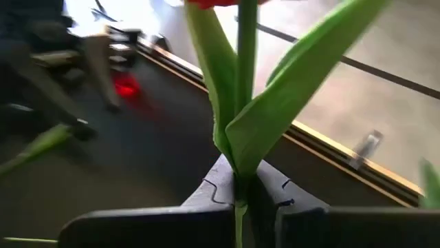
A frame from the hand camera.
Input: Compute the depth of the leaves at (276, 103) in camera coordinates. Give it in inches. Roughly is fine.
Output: Approx. 3 in
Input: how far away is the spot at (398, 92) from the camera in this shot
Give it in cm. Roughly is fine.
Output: Approx. 156 cm
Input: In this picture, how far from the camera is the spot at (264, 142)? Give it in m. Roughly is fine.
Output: Approx. 0.08 m
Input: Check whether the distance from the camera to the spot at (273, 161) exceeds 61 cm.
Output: Nope
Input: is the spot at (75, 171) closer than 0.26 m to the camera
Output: Nope
